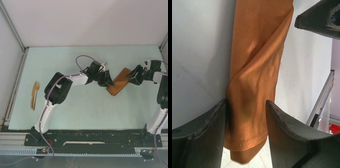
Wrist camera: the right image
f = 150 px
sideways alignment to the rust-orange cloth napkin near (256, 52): 11mm right
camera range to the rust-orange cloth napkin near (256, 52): 139mm
